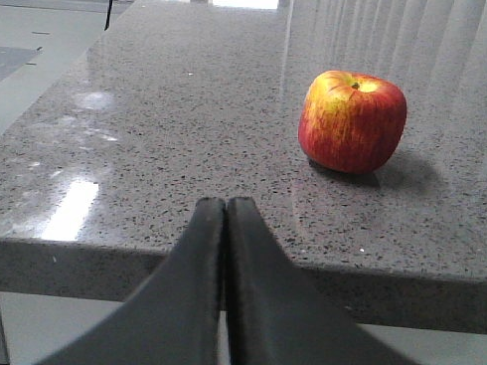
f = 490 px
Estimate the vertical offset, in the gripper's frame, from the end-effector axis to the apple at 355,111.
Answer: 43 mm down
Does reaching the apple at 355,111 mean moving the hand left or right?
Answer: right
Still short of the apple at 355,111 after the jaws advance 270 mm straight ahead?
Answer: no
